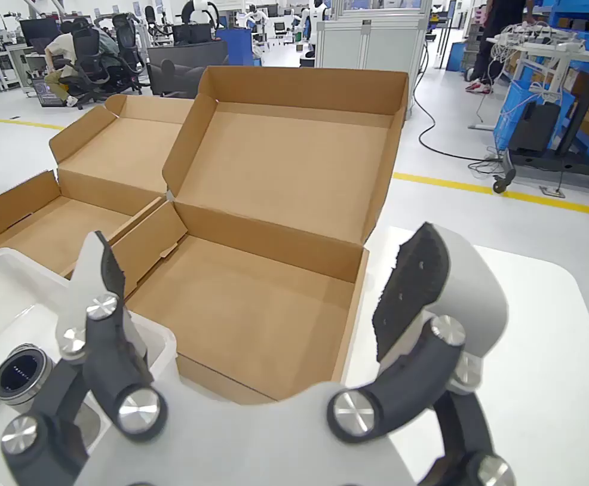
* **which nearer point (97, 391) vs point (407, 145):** point (97, 391)
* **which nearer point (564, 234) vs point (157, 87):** point (564, 234)
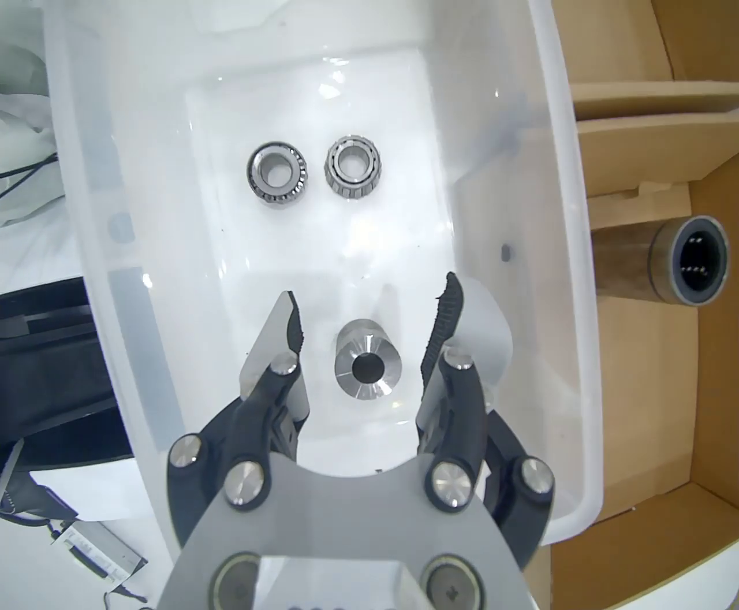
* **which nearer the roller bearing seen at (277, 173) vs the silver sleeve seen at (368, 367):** the silver sleeve
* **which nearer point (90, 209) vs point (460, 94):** point (90, 209)
